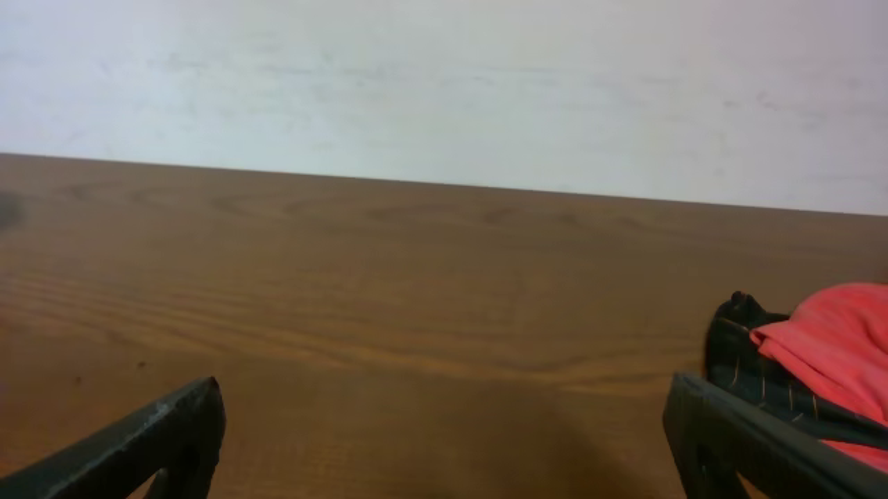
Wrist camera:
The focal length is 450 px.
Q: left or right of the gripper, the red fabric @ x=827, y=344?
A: right
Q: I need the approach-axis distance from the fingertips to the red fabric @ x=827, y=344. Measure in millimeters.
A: 194mm
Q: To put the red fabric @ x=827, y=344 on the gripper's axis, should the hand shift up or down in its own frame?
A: down
